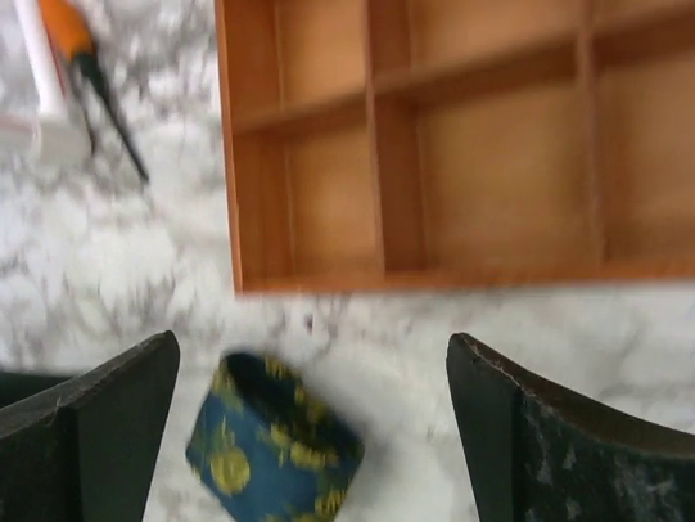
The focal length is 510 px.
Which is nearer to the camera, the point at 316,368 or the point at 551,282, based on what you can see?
the point at 551,282

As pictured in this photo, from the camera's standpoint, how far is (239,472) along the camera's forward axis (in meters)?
0.257

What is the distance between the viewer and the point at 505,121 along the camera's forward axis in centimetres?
23.6

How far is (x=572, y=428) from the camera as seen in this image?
78 millimetres

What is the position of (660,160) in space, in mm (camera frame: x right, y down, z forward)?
(125, -40, 206)

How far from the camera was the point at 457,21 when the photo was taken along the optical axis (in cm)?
24.7

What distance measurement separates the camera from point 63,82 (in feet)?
1.306

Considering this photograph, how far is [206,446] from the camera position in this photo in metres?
0.267

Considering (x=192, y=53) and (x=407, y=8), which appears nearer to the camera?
(x=407, y=8)

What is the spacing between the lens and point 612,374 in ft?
0.715

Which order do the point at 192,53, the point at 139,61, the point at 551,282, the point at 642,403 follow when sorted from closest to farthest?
the point at 551,282
the point at 642,403
the point at 192,53
the point at 139,61

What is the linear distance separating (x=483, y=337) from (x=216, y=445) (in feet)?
0.493

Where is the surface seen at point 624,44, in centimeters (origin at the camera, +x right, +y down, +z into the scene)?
(10.3, -8.0, 19.2)

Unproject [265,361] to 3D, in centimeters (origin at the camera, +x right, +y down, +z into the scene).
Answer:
(-5.0, 6.2, 30.4)

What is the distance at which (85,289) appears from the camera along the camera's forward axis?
1.378 ft

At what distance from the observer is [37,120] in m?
0.369

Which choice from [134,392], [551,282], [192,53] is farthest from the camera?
[192,53]

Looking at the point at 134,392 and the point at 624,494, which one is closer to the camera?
the point at 624,494

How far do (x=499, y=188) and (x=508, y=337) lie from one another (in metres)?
0.070

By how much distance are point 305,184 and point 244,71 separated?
69 millimetres

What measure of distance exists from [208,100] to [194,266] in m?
0.113

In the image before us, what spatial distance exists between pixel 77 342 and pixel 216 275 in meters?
0.183

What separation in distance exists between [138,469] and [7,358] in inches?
19.09
